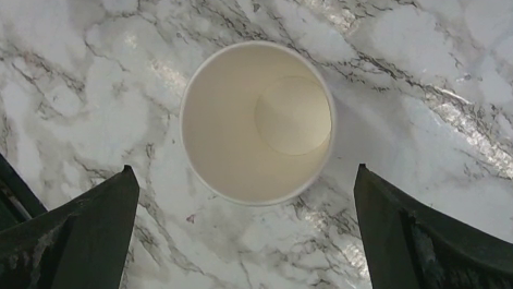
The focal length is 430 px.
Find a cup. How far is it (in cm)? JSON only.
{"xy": [257, 115], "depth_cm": 34.4}
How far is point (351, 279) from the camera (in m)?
0.332
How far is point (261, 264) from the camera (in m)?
0.352
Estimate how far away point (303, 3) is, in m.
0.328
